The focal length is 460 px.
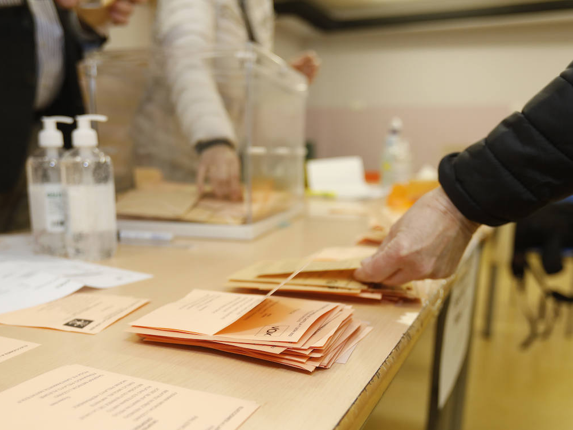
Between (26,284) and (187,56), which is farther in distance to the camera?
(187,56)

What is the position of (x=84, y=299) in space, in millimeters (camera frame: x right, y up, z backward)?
(-242, -101, -557)

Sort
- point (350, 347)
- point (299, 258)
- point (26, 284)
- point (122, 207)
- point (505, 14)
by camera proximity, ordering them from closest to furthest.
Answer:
point (350, 347), point (26, 284), point (299, 258), point (122, 207), point (505, 14)

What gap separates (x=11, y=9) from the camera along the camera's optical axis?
2.95 feet

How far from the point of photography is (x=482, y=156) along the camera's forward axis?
1.79ft

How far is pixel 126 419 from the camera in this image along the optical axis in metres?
0.31

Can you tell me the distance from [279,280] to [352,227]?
559 millimetres

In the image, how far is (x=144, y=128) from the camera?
41.6 inches

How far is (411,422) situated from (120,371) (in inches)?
54.5

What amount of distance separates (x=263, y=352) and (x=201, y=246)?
1.68 ft

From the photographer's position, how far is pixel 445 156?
602mm

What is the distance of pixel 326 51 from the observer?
21.0 feet

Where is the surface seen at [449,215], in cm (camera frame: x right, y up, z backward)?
(21, 0, -58)

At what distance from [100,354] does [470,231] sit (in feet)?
1.50

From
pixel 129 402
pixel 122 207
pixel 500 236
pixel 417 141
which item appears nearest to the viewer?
pixel 129 402

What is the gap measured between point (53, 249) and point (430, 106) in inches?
229

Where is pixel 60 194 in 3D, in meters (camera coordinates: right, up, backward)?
(-0.36, 0.03, -0.74)

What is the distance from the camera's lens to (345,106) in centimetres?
642

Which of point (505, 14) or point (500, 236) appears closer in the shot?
point (500, 236)

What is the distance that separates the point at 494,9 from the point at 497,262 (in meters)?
4.14

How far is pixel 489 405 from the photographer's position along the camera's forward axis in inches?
62.3

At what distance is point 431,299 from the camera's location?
569 millimetres

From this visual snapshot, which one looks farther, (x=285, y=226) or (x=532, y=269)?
(x=532, y=269)
